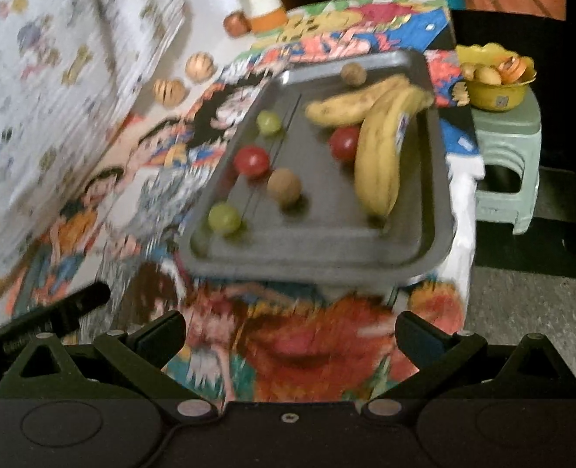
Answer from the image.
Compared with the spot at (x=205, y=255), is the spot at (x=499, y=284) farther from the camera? yes
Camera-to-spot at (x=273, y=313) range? 21 cm
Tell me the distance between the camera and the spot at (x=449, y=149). 23 cm
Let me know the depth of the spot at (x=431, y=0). 46 cm
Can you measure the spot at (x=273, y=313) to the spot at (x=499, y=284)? 76 cm
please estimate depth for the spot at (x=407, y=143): 25 cm
